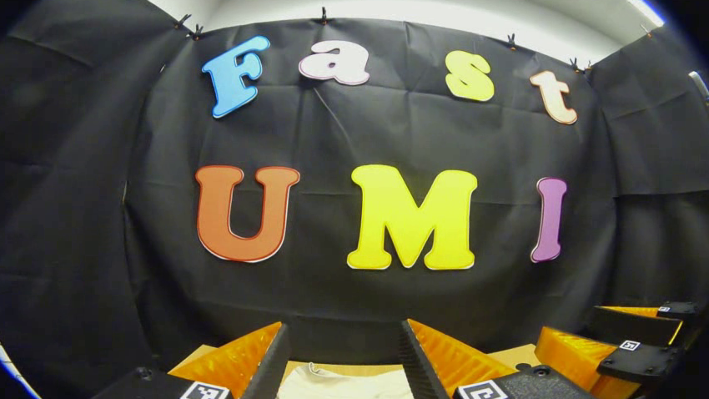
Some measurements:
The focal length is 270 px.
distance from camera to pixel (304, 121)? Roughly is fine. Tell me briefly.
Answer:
The depth is 0.68 m.
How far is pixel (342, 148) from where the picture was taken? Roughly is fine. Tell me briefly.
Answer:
That's 0.67 m.
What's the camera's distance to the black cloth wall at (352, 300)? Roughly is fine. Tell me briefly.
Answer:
Estimated at 0.62 m.
